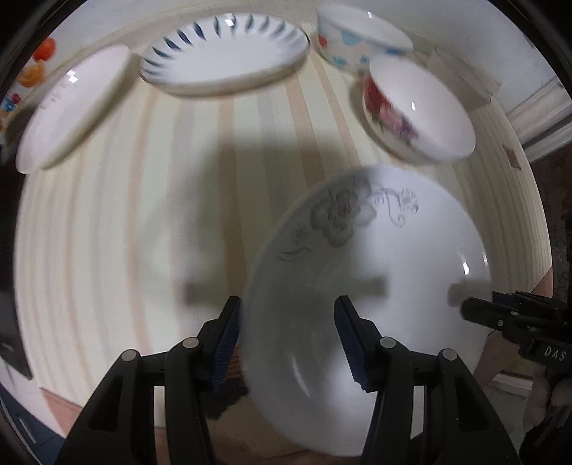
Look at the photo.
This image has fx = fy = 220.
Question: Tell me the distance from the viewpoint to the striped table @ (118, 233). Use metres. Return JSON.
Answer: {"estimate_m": 0.130}

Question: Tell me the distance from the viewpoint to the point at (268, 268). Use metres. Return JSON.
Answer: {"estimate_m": 0.107}

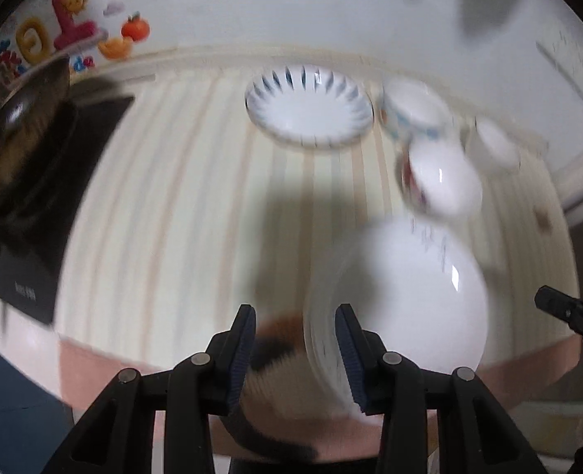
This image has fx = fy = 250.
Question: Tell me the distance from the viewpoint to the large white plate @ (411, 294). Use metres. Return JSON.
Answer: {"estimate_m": 0.238}

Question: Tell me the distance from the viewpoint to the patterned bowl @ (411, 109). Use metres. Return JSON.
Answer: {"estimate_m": 0.297}

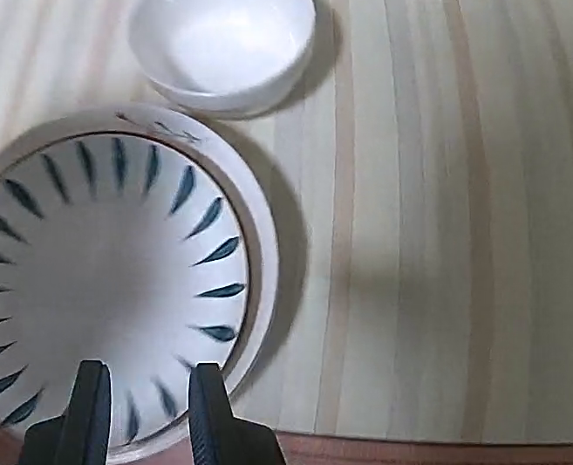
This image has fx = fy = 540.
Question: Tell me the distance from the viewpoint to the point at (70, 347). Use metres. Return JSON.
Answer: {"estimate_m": 0.271}

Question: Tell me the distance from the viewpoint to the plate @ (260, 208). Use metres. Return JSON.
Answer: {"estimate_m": 0.275}

